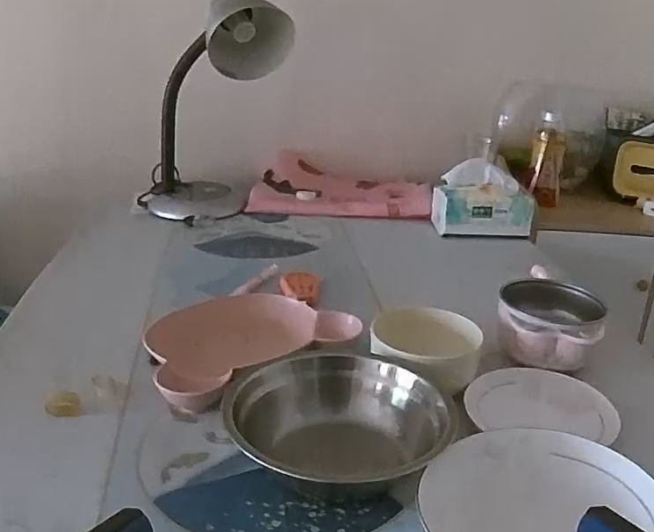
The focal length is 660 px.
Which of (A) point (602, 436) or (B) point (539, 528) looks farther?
(A) point (602, 436)

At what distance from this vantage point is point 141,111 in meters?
1.338

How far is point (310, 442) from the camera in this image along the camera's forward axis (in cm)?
56.8

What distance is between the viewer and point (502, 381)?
26.04 inches

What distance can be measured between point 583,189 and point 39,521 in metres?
1.313

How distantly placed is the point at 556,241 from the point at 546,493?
740mm

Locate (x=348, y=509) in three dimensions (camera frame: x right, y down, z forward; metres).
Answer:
(0.016, 0.190, 0.490)

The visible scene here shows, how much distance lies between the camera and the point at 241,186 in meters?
1.283

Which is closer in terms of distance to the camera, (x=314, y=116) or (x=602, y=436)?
(x=602, y=436)

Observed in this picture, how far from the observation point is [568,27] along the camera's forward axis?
136.8 cm

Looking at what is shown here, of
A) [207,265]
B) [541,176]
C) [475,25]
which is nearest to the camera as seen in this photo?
[207,265]

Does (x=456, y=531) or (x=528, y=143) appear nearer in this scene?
(x=456, y=531)

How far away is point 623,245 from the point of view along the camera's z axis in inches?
46.80

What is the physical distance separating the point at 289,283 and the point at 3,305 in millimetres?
922

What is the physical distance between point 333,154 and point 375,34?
0.910ft

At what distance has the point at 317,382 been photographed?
23.65 inches

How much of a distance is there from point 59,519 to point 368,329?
0.436 metres

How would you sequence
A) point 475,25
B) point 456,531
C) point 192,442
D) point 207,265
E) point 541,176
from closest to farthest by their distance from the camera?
point 456,531 → point 192,442 → point 207,265 → point 541,176 → point 475,25

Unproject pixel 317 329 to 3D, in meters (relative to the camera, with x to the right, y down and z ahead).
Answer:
(-0.011, 0.071, 0.738)

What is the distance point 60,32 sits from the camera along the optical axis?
125.4cm

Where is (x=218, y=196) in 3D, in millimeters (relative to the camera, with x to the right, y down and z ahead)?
(-203, -132, 1214)

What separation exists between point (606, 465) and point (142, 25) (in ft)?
3.926

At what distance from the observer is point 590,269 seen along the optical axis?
119.9cm
